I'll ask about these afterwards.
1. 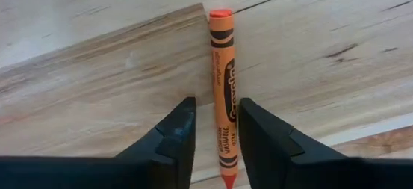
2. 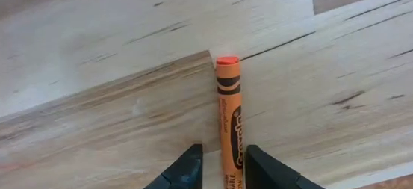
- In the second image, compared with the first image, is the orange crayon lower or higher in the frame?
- lower
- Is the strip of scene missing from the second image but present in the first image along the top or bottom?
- bottom
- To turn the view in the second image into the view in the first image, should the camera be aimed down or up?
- down
